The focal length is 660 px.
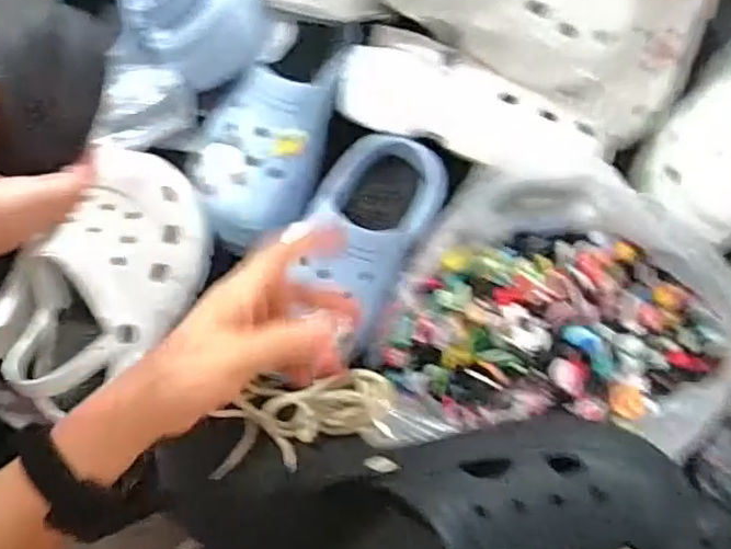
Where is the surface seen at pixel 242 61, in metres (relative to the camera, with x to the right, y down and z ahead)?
(-0.115, -0.187, 0.608)

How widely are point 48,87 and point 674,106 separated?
63.6cm

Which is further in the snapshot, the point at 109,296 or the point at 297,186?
the point at 297,186

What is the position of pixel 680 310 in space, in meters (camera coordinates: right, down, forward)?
(0.287, 0.040, 0.692)

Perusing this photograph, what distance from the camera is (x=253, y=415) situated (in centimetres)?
58.2

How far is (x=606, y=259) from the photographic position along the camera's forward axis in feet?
2.072

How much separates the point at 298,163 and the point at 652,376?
0.380m

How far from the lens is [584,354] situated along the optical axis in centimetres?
58.8

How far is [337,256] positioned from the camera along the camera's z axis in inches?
22.34

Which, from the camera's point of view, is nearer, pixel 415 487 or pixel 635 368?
pixel 415 487

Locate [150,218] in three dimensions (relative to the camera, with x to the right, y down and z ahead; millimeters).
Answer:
(-184, -47, 545)

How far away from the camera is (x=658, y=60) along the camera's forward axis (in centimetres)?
75.5

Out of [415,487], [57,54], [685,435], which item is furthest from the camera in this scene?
[685,435]

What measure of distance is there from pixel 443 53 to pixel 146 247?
320 mm

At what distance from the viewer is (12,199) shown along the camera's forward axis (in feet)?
1.219

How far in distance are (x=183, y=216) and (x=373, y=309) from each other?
186mm

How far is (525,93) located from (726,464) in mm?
377

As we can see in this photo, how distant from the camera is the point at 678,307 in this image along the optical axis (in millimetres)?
683

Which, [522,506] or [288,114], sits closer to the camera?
[522,506]

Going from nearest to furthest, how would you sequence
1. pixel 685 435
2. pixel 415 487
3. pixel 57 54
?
pixel 57 54
pixel 415 487
pixel 685 435

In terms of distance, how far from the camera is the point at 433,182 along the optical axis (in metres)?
0.639

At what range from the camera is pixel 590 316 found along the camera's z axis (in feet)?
1.978

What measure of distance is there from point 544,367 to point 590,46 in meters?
0.266
